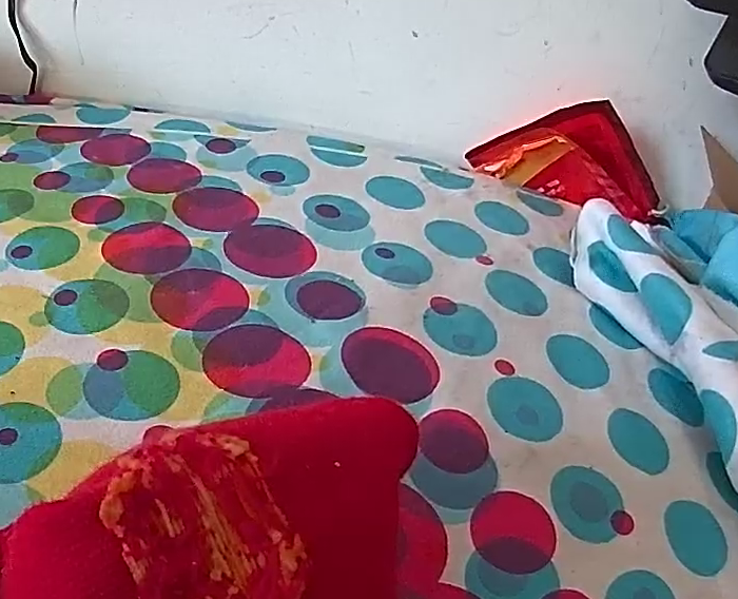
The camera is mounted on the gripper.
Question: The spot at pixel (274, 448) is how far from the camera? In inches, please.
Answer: approx. 3.9 in

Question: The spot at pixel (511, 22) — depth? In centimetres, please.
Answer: approx. 28.6 cm

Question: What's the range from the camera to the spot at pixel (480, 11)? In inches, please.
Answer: approx. 11.3 in

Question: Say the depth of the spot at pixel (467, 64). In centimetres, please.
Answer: approx. 30.5 cm

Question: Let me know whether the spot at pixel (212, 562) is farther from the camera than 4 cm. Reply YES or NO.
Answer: YES

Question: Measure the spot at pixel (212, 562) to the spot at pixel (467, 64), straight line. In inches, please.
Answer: approx. 11.0 in

